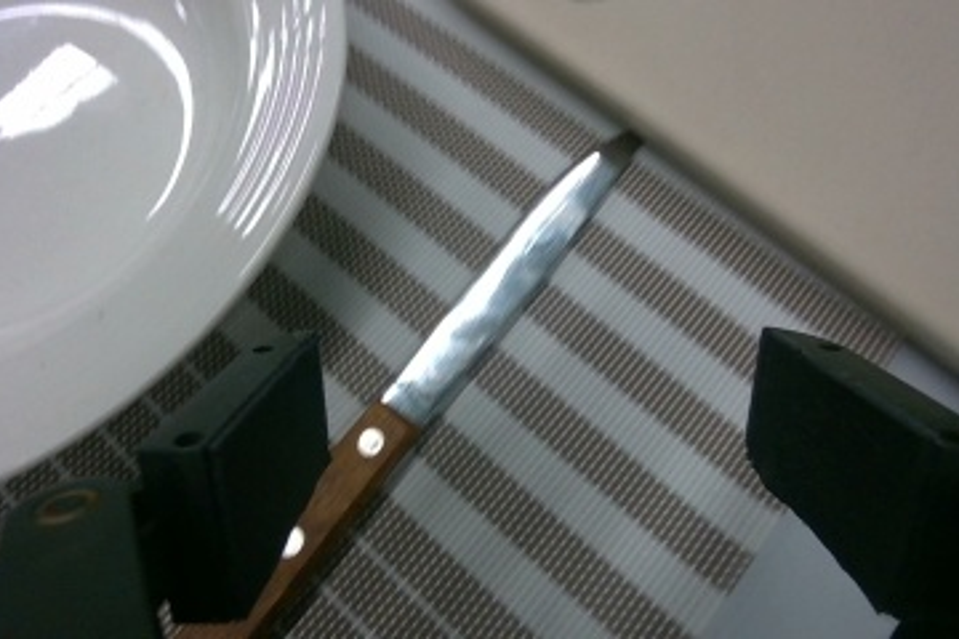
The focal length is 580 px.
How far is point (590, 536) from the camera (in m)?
0.139
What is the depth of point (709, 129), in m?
0.173
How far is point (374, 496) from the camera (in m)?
0.143
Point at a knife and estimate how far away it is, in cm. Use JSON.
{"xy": [368, 451], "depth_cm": 13.8}
